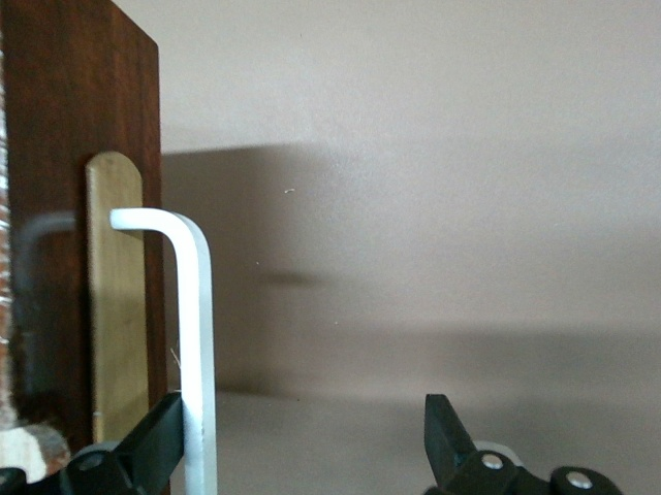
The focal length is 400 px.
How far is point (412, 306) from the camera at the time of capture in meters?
0.266

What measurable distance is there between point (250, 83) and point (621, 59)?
23.8 centimetres

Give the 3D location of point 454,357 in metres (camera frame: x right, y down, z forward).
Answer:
(0.080, 0.069, 0.263)

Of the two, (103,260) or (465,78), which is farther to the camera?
(465,78)

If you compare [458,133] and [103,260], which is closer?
[103,260]

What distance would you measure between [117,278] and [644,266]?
0.288 m

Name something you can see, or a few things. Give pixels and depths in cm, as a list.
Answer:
- white handle (193, 340): 14.0 cm

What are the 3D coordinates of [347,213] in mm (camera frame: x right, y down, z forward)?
(9, -26, 272)

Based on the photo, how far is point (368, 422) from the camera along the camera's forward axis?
273 mm

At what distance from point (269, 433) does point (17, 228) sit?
22.0cm

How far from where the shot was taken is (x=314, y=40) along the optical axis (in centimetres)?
27.4

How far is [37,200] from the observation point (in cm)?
12.9

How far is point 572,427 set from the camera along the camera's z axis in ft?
0.824

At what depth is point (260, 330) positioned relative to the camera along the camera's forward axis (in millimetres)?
285

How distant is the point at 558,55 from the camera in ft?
0.814

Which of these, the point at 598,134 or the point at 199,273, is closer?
the point at 199,273

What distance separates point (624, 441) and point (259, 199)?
28.2cm

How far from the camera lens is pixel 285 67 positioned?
27.8 cm
